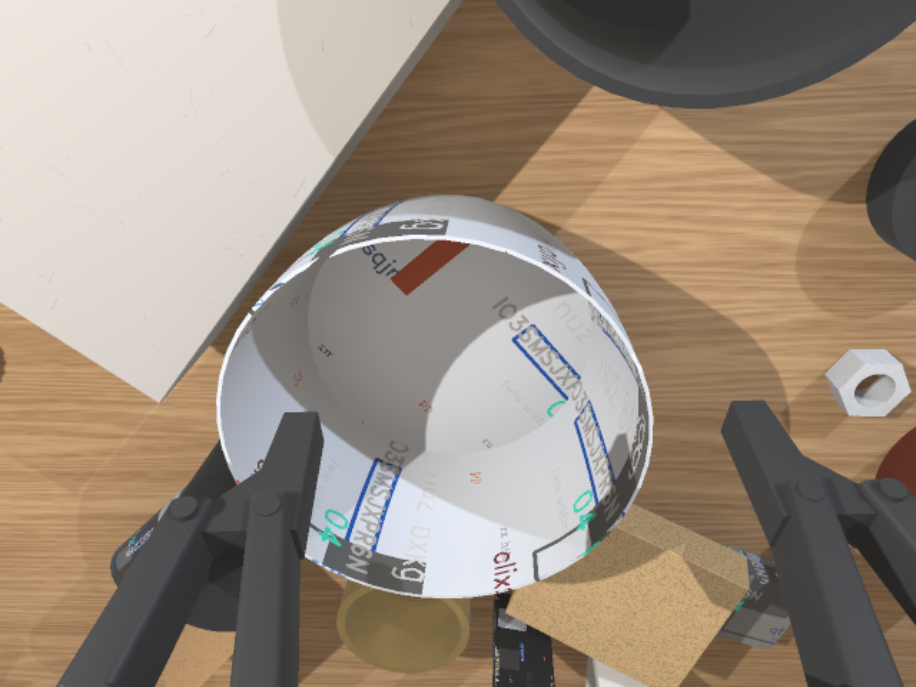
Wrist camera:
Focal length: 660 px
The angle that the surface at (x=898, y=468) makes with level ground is 87°.
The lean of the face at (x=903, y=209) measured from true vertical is 90°.
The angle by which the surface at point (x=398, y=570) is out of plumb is 1°.
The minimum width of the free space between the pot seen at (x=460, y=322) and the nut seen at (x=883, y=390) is 3.9 inches.
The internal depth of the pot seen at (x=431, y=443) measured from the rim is 3.1 inches.
